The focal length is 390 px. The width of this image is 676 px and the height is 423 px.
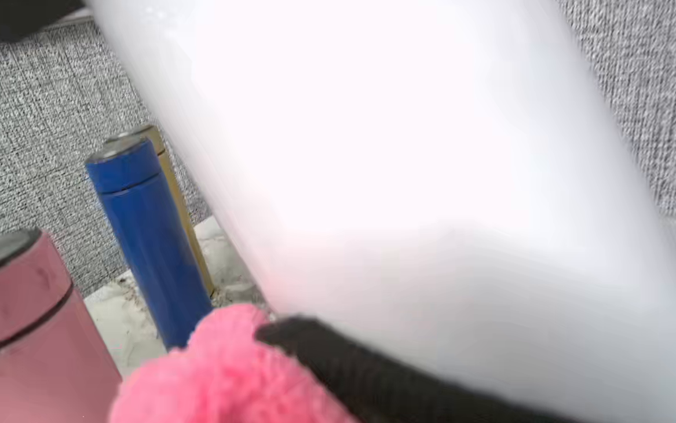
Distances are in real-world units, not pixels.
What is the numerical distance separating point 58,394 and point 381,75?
0.654ft

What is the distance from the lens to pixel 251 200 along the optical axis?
0.066 m

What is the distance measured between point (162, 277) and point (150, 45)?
30.8 cm

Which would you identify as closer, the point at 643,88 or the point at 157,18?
the point at 157,18

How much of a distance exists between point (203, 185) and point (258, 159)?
1.7 centimetres

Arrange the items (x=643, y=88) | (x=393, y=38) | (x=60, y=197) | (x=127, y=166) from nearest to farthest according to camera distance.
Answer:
(x=393, y=38) → (x=127, y=166) → (x=643, y=88) → (x=60, y=197)

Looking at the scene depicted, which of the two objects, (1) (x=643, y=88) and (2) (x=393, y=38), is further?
(1) (x=643, y=88)

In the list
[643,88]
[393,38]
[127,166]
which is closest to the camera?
[393,38]

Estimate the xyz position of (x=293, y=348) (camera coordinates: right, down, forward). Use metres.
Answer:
(-0.008, 0.022, 0.065)

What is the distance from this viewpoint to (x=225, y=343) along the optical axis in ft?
0.211

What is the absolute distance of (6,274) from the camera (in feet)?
0.470

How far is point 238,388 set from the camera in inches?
2.27

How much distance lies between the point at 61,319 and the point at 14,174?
1.619ft

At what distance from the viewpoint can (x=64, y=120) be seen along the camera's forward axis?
55.6 centimetres

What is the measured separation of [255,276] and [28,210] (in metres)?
0.635

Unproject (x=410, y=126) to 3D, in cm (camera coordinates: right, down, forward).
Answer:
(1.0, -1.1, 5.9)

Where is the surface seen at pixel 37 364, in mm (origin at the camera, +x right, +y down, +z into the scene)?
(-137, 65, 154)

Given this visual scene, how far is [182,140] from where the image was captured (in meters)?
0.069

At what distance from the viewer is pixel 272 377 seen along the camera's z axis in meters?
0.059

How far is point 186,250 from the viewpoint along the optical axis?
35.3 cm

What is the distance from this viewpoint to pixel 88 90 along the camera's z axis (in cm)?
58.4

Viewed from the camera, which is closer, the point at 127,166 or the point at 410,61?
the point at 410,61

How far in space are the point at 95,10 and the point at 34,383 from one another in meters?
0.167
